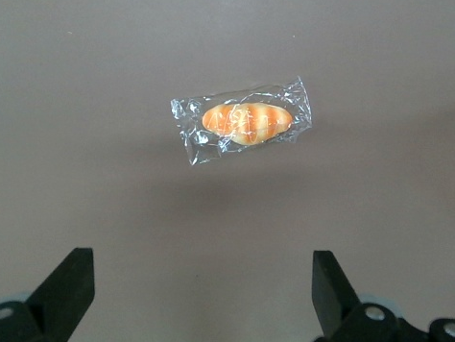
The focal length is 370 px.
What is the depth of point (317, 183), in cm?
58.9
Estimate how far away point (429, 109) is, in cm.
57.6
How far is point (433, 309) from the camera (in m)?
0.630
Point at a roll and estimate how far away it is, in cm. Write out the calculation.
Position in the image: (247, 123)
Edge pixels: (203, 124), (291, 124)
Apparent span = 291 - 203 = 88 px
Actual span ≈ 13.0 cm
Distance = focal length * actual span / apparent span = 370 * 13.0 / 88 = 54.7 cm
